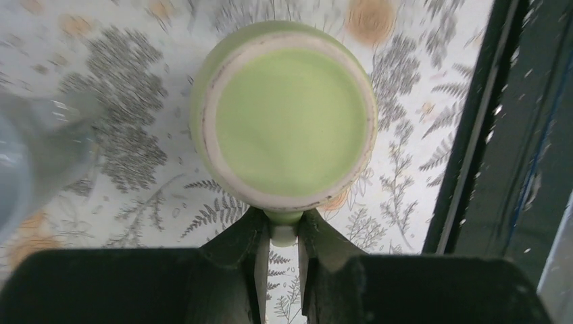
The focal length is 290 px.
Would the right arm have the shorter reach to the floral cloth at (124, 48), if arms stood at the photo's left and right edges?
A) no
B) yes
=> A
Suppose a fan blew on the floral cloth at (124, 48) from the side that faces away from the centre of the picture. Which way would it get pushed, right or left?
A) right
B) left
=> A
